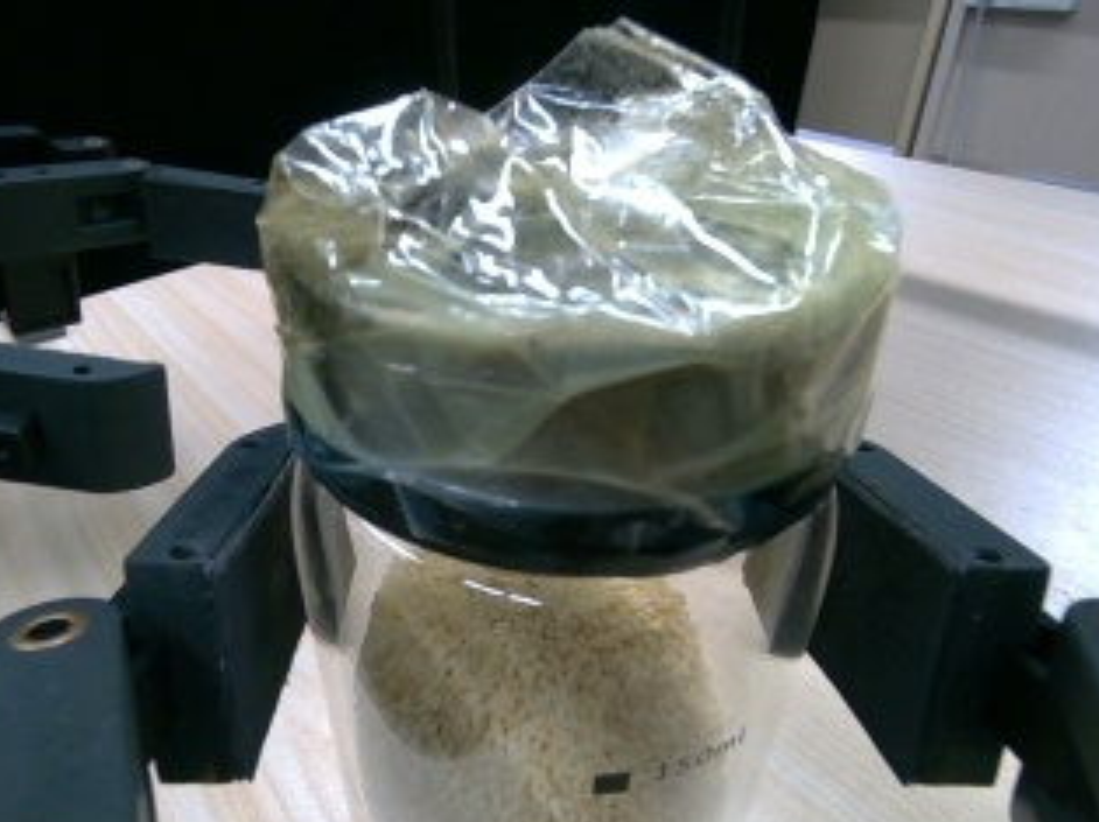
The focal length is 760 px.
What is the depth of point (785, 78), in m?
1.337
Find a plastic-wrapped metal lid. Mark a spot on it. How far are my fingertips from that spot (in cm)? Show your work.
Where the fingertips would meet: pixel (538, 465), depth ≈ 11.2 cm
Plastic-wrapped metal lid: pixel (579, 271), depth ≈ 4.2 cm
Forward = object depth − fingertip depth = 4.2 − 11.2 = -7.0 cm
Right of the fingertips ≈ -0.3 cm
Down from the fingertips ≈ -1.5 cm
Total distance = √(forward² + right² + down²) = √((-7.0)² + (-0.3)² + (-1.5)²) = 7.2 cm
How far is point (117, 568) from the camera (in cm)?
22.1
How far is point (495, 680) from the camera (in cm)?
5.7
